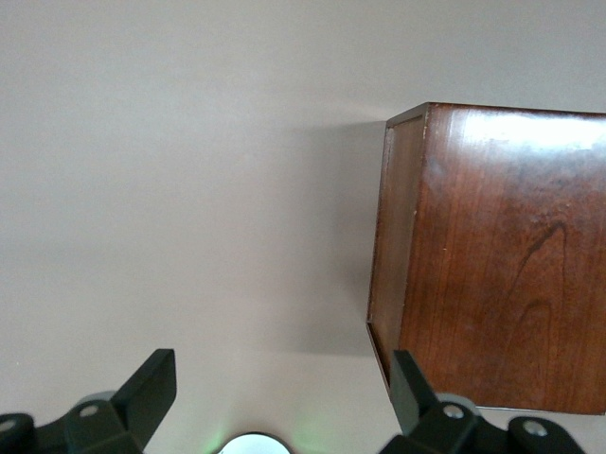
1. From the tips of the fingers, how far is it to the wooden box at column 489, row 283?
0.320 meters.
